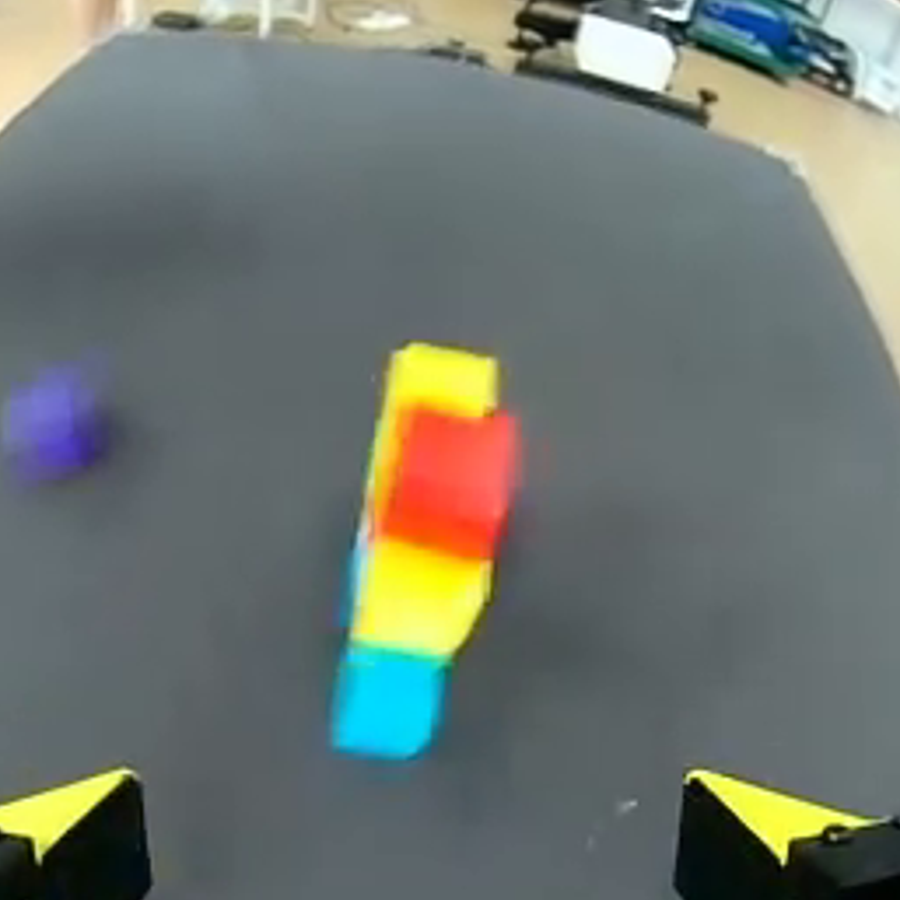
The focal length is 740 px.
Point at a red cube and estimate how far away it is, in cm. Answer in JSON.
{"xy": [453, 488], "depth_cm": 18.8}
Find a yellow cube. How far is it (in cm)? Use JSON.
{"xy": [421, 604], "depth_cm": 20.6}
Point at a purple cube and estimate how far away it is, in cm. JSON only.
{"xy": [54, 418], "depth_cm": 27.0}
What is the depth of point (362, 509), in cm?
30.6
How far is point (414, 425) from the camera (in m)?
0.195
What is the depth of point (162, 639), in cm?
26.1
